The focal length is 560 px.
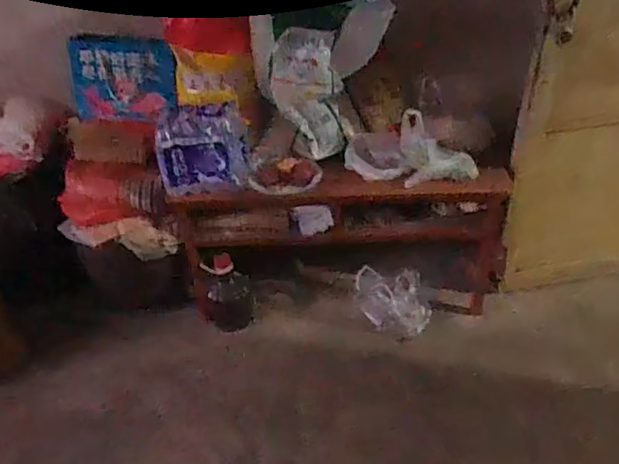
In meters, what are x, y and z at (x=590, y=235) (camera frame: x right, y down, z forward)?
(0.909, 0.013, 1.808)

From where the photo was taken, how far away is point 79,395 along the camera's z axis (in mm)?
1635

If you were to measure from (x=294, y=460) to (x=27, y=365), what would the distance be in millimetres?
853

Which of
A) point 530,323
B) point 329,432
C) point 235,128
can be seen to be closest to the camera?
point 329,432

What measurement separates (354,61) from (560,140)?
649mm

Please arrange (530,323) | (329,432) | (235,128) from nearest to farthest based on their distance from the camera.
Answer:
(329,432) → (235,128) → (530,323)

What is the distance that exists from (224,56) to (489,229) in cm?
97.2

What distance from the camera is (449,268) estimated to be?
1.829 metres

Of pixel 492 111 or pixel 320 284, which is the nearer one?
pixel 492 111

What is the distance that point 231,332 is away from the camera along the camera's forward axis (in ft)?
6.114

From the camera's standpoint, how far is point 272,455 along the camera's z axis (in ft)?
4.779

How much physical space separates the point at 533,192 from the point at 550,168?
8.7cm

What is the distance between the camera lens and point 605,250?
1.833m

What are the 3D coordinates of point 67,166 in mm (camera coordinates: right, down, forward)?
(-767, -207, 1768)

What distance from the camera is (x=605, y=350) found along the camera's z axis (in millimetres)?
1745

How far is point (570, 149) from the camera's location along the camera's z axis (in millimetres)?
1666

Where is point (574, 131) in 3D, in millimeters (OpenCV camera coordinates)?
(777, -295, 1637)

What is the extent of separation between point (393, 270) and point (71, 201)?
1.049m

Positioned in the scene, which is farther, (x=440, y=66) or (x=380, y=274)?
(x=380, y=274)

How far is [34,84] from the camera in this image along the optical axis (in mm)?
1737

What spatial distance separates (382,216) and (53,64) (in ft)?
3.707

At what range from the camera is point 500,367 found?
5.996 ft

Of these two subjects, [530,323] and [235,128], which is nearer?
[235,128]
